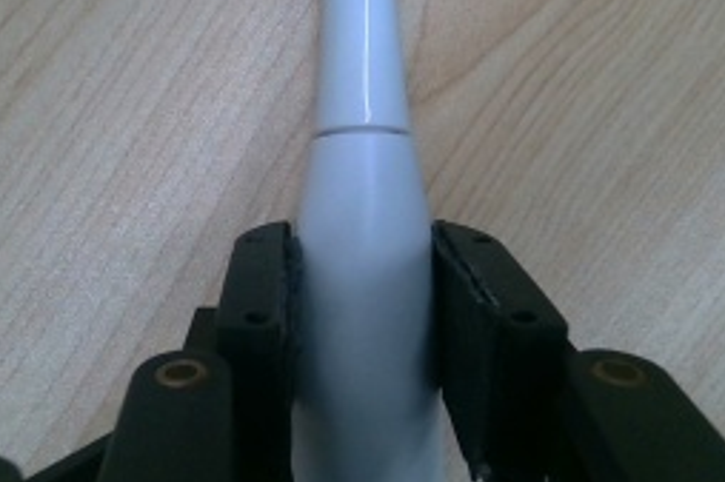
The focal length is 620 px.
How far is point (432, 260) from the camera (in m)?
0.092
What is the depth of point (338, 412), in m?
0.086
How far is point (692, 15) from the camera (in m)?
0.118
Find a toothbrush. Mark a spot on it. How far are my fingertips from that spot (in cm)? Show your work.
Where the fingertips would meet: at (350, 281), depth ≈ 11.4 cm
Toothbrush: at (363, 272), depth ≈ 8.7 cm
Ahead = object depth − fingertip depth = 8.7 − 11.4 = -2.7 cm
Right of the fingertips ≈ 0.0 cm
Down from the fingertips ≈ -0.3 cm
Distance = √(ahead² + right² + down²) = √((-2.7)² + 0.0² + (-0.3)²) = 2.7 cm
